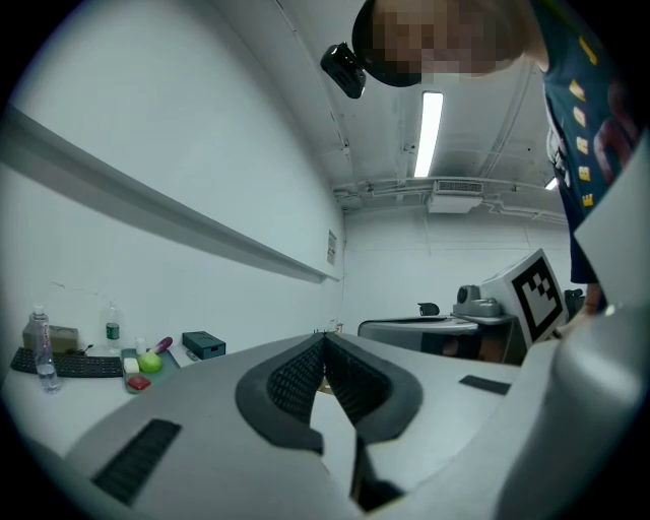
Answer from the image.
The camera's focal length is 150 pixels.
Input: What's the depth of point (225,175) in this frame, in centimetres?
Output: 76cm
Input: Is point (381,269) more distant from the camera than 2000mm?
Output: yes
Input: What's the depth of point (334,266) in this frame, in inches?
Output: 104in
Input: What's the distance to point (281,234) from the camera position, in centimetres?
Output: 130cm
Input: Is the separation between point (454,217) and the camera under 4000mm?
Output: yes
